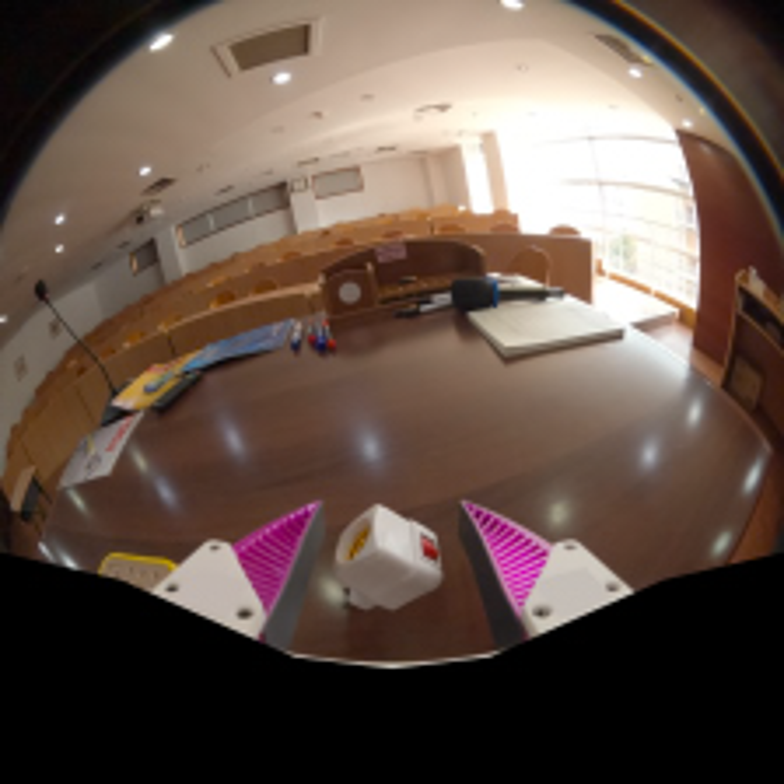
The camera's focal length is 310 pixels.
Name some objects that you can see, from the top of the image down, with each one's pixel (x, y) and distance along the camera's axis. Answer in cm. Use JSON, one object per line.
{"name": "wooden chair", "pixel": [533, 260], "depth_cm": 184.1}
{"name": "black microphone", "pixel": [477, 292], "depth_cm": 58.2}
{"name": "white notebook", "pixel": [547, 323], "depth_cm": 47.4}
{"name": "blue booklet", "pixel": [260, 341], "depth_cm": 66.6}
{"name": "yellow booklet", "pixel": [166, 376], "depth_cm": 62.9}

